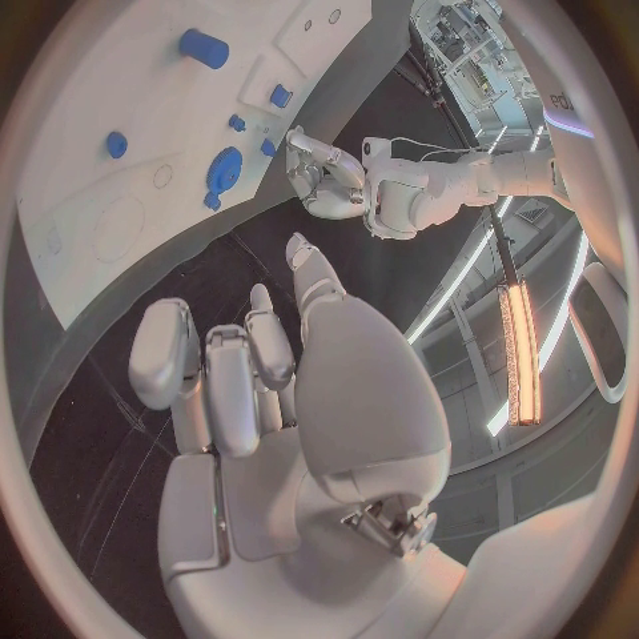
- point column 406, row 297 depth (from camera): 122.2 centimeters
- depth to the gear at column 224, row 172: 19.7 centimeters
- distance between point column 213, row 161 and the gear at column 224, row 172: 2.0 centimeters
